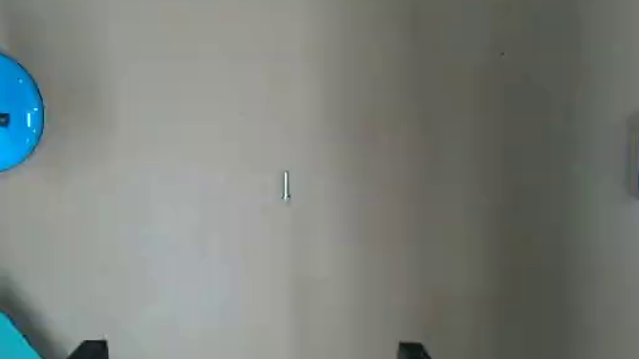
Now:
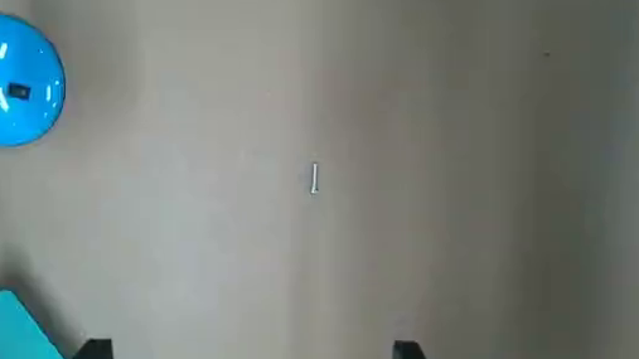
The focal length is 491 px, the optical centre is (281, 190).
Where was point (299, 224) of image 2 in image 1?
[275, 232]
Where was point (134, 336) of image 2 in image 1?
[122, 350]
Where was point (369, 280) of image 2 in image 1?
[347, 283]
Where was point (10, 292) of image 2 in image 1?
[1, 313]
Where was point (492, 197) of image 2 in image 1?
[460, 195]
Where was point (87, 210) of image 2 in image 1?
[71, 230]
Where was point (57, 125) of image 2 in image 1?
[38, 149]
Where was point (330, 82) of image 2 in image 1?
[296, 94]
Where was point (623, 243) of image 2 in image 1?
[592, 234]
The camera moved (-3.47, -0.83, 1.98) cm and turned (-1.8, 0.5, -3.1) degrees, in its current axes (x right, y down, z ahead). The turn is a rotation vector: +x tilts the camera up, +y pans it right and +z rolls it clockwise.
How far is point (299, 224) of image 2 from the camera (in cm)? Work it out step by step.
Same point in image 1: (275, 232)
Lens distortion: small
Without the rotation = (275, 232) rotated by (1.8, -0.5, 3.1) degrees = (269, 216)
Shift in x = 269 - 299 = -30 px
Pixels from centre = 269 - 281 = -12 px
Depth = (focal length · move right - pixels from centre · move ahead) / shift = (491 · (-3.47) - (-12) · 1.98) / (-30) = (-1703.77 - (-23.76)) / (-30) = -1680.01 / (-30) = 56.0 cm
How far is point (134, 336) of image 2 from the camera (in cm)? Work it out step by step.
Same point in image 1: (122, 350)
Lens distortion: small
Without the rotation = (122, 350) rotated by (1.8, -0.5, 3.1) degrees = (111, 325)
Shift in x = 111 - 134 = -23 px
Pixels from centre = 111 - 281 = -170 px
Depth = (focal length · move right - pixels from centre · move ahead) / shift = (491 · (-3.47) - (-170) · 1.98) / (-23) = (-1703.77 - (-336.6)) / (-23) = -1367.17 / (-23) = 59.4 cm
